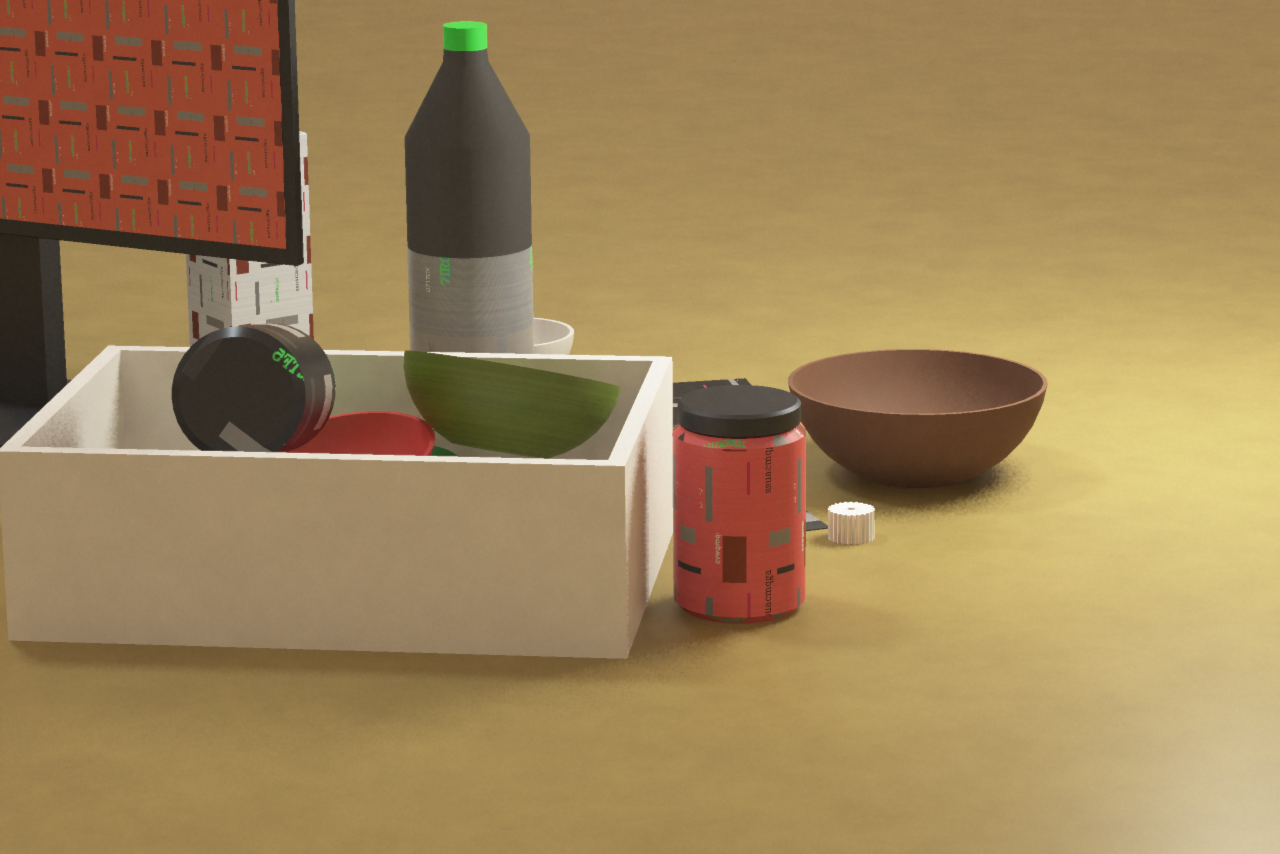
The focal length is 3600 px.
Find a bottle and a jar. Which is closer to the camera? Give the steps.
Bottle: at (469, 208), depth: about 249.0 cm
Jar: at (253, 389), depth: about 218.9 cm
Depths: 218.9 < 249.0
Answer: jar
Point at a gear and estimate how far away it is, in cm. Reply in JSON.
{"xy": [851, 523], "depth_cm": 236.7}
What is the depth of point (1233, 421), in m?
2.654
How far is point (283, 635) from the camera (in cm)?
217.4
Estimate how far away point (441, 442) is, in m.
2.392
